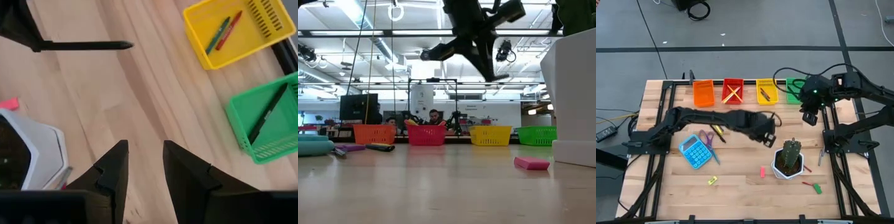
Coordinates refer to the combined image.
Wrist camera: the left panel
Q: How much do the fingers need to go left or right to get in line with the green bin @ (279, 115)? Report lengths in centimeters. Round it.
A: Estimate: 27 cm right.
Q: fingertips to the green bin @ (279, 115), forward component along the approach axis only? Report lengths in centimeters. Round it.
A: Roughly 25 cm ahead of the tips.
